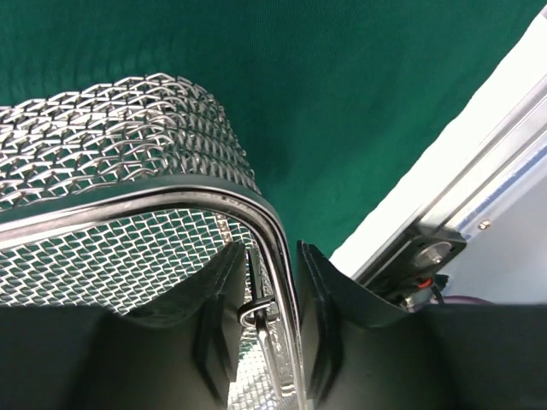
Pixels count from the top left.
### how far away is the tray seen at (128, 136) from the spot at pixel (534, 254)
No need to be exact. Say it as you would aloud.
Forty-one centimetres

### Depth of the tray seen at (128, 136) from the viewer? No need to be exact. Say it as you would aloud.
Nine centimetres

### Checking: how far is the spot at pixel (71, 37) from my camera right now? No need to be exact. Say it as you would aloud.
Ten centimetres

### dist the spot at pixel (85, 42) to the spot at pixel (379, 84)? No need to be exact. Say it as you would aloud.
Eleven centimetres

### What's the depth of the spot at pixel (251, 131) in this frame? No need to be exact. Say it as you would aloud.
Fourteen centimetres

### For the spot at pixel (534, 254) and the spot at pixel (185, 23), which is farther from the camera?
The spot at pixel (534, 254)

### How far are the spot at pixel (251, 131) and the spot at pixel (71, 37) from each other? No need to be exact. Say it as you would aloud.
Seven centimetres

